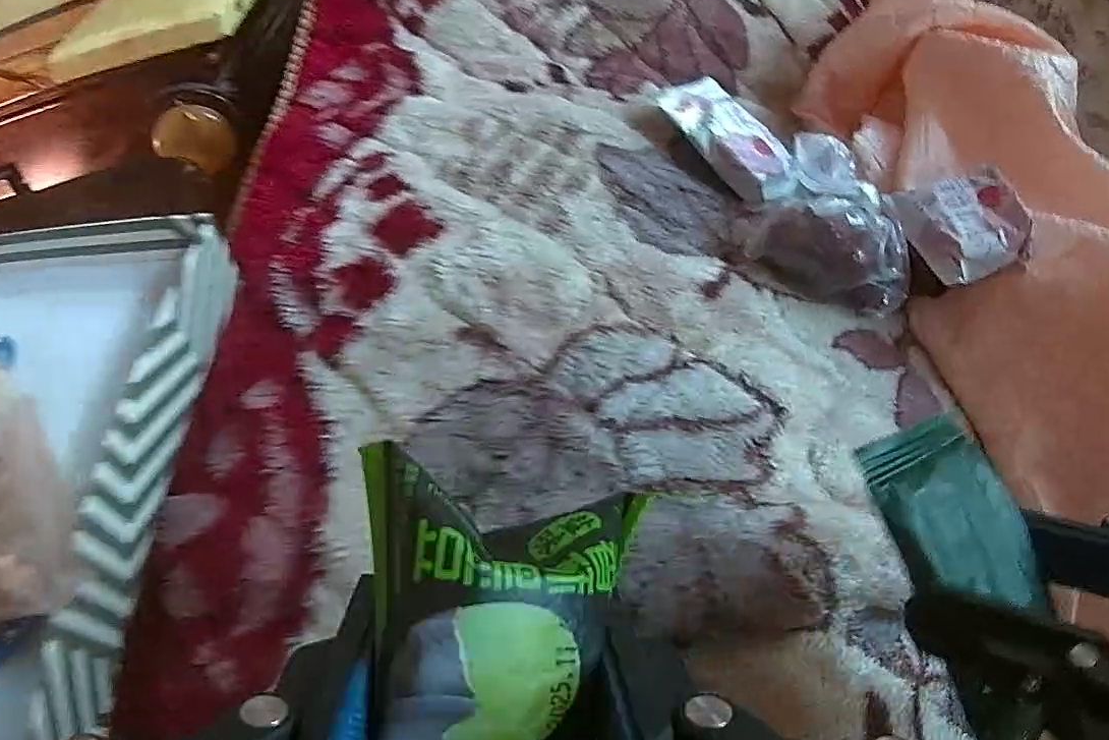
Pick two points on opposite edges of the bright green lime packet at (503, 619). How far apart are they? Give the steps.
Actual size ≈ 3.6 cm
Opposite edges: (375, 623), (605, 616)
Size in the image = sqrt((605 - 375)^2 + (623 - 616)^2) = 230 px
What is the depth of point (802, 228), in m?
0.232
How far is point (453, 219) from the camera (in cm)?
25.4
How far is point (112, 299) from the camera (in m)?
0.218
